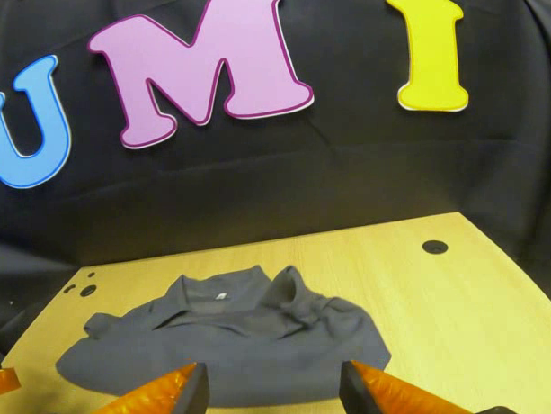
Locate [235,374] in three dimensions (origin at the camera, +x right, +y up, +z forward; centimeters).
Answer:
(-5.1, -24.9, 31.9)

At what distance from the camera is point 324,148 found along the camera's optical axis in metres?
0.55

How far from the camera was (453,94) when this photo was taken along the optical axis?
1.534 ft

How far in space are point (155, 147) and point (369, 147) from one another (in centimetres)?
41.4

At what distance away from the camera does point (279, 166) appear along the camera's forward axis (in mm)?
568

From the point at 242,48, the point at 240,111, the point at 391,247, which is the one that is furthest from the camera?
the point at 391,247

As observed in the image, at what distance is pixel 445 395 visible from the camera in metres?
0.23

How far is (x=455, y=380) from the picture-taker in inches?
9.74

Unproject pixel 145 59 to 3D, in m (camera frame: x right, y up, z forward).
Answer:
(-0.212, 0.291, 0.394)

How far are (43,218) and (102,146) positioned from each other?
0.31 m

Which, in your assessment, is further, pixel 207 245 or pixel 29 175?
pixel 207 245

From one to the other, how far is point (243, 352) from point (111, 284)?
0.47 metres

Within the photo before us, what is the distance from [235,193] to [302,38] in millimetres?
372

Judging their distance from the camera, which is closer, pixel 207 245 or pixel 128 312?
pixel 128 312

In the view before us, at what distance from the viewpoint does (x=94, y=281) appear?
66.9 cm

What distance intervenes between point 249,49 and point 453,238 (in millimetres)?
593

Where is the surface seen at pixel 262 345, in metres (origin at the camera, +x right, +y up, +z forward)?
(-0.019, -0.229, 0.380)

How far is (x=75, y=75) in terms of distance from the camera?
0.40 metres

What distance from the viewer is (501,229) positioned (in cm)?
59.2

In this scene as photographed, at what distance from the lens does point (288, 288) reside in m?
0.38

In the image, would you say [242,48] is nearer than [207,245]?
Yes

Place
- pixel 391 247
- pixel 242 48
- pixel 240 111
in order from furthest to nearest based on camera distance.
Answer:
pixel 391 247, pixel 240 111, pixel 242 48

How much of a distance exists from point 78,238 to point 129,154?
12.74 inches
